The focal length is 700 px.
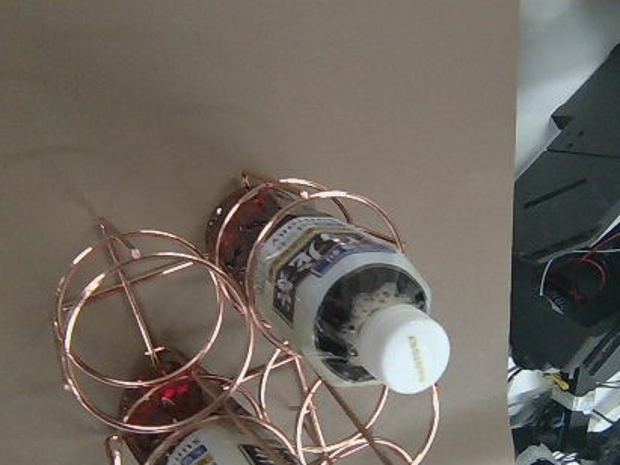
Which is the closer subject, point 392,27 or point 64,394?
point 64,394

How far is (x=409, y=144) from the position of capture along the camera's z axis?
480 millimetres

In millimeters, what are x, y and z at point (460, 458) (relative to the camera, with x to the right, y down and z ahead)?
(120, 180, 546)

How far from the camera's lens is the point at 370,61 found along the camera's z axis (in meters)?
0.46

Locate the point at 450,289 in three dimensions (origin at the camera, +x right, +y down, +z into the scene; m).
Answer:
(0.104, 0.042, 0.513)

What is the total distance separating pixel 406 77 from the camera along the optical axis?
1.544 feet

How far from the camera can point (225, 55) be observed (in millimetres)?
423

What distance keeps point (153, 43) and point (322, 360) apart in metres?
0.21

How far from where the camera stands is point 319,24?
44.2cm

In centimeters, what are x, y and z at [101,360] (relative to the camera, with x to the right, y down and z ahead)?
(-12.6, 7.7, 42.6)

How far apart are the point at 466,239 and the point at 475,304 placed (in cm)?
5.2

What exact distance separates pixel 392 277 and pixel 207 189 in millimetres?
173

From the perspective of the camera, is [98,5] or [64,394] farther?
[64,394]

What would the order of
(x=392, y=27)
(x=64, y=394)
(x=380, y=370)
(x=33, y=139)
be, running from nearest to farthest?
(x=380, y=370) → (x=33, y=139) → (x=64, y=394) → (x=392, y=27)

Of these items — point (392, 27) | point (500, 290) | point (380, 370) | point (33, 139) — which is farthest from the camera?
point (500, 290)

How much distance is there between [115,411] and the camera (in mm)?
434

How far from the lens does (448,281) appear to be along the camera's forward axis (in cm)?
51.2

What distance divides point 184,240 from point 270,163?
0.07m

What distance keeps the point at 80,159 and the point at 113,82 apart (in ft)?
0.15

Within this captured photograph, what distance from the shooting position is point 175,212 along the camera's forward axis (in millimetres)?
427

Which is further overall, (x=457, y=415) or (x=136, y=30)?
(x=457, y=415)

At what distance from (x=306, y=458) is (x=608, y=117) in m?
0.37

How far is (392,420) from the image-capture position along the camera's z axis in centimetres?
51.5
